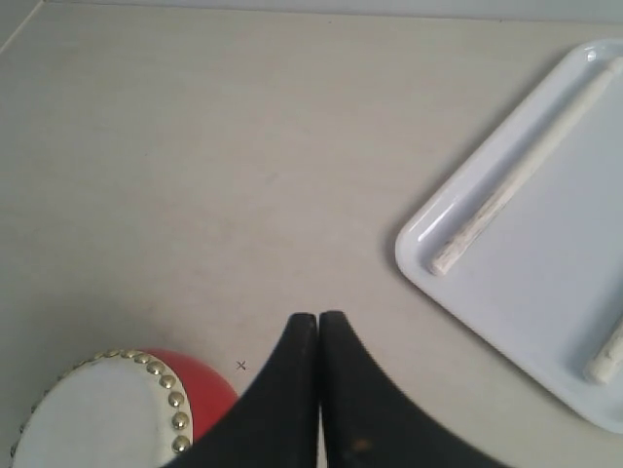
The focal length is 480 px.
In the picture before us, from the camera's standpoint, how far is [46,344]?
0.460m

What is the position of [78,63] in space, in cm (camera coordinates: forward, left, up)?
(68.7, 32.8, 21.5)

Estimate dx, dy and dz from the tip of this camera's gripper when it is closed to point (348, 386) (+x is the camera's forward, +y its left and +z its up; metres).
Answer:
(-0.037, -0.005, 0.004)

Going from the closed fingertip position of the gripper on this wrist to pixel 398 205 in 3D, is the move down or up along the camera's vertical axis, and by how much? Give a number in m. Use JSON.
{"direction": "up", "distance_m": 0.042}

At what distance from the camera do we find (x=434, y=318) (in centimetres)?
34.6

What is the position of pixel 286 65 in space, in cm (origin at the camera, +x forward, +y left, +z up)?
(53.6, 2.6, 16.7)

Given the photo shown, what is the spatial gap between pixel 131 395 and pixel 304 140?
28.2 centimetres

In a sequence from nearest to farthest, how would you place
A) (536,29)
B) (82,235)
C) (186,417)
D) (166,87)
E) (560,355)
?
(186,417), (560,355), (536,29), (82,235), (166,87)

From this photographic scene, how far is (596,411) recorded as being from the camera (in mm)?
285

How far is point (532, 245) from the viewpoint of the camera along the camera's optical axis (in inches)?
13.65

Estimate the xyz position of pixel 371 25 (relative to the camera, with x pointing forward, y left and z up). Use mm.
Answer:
(520, -66, 204)

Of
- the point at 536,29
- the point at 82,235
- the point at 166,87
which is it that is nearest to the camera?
the point at 536,29

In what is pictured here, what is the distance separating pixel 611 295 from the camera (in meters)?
0.314

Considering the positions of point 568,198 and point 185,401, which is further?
point 568,198

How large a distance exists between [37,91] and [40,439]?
0.564m

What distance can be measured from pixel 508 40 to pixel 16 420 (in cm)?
56.2

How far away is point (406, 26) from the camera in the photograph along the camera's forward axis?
19.70 inches

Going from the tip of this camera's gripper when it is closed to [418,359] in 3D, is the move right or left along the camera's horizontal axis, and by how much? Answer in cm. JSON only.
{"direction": "right", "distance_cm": 7.4}

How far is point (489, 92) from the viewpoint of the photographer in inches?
16.75

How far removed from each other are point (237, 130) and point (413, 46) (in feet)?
0.655

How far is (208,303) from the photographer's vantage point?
41.8cm

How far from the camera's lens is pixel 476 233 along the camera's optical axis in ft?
1.188

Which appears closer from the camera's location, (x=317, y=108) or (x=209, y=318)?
(x=209, y=318)

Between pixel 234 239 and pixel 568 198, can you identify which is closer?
pixel 568 198

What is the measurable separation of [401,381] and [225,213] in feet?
0.742

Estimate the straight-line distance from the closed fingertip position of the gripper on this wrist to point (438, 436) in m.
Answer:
0.056

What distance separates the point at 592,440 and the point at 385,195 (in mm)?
220
